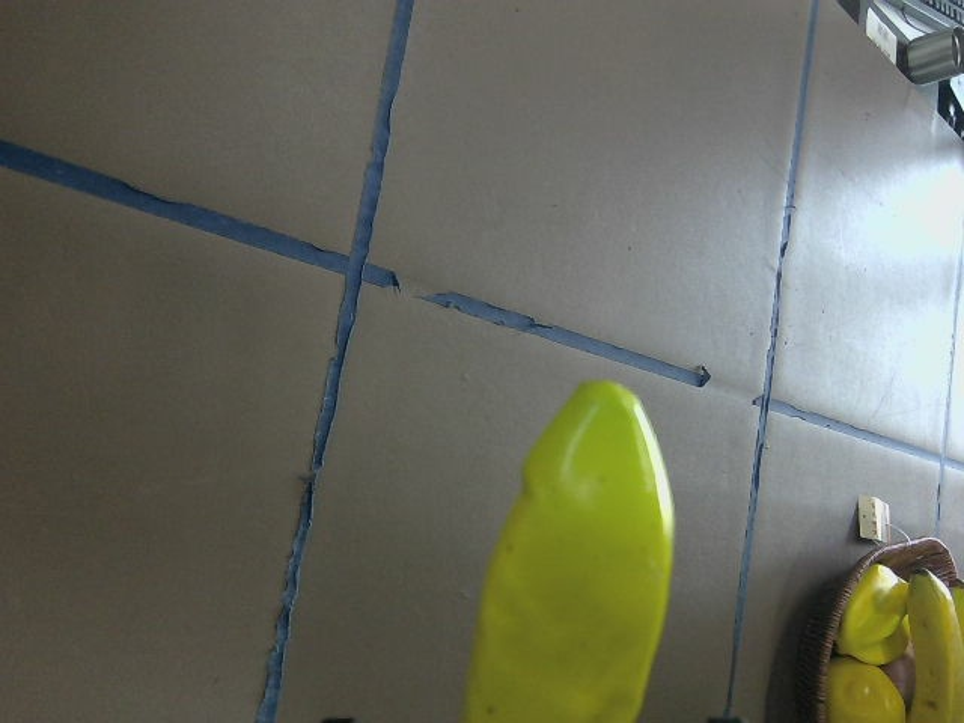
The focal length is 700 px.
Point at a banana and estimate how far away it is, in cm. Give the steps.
Position in the image: (577, 583)
Endpoints: (498, 545), (669, 577)
Span in pixels = sqrt((669 - 498)^2 + (577 - 545)^2) = 174 px
True span ≈ 3.0 cm
Distance = focal length * true span / span in pixels = 700 * 3.0 / 174 = 12.1 cm
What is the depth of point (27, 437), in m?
0.273
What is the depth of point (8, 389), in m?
0.269
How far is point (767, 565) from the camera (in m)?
0.597
